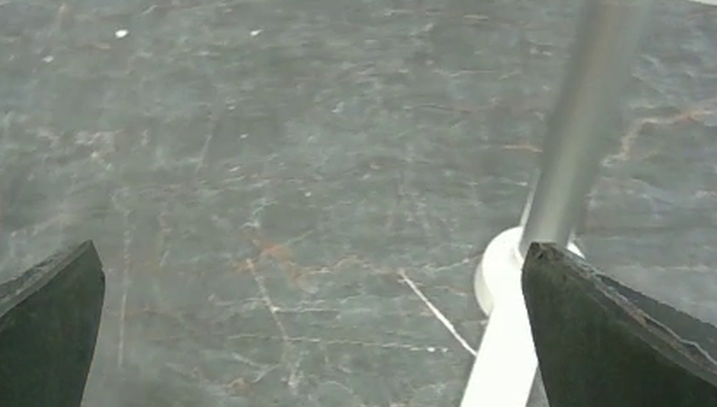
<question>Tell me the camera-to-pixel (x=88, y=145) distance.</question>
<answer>about 47.9 centimeters</answer>
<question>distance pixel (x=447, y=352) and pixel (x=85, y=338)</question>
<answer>about 29.8 centimeters</answer>
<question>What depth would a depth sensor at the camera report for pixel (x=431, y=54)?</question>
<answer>about 53.7 centimeters</answer>
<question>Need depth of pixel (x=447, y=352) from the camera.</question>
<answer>about 41.1 centimeters</answer>
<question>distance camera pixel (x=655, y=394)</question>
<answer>about 9.4 centimeters</answer>
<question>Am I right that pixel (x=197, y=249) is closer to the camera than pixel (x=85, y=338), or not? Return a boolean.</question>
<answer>false</answer>
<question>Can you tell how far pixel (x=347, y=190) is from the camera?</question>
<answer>about 46.8 centimeters</answer>
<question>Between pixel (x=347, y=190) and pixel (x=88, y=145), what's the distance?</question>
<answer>about 17.3 centimeters</answer>
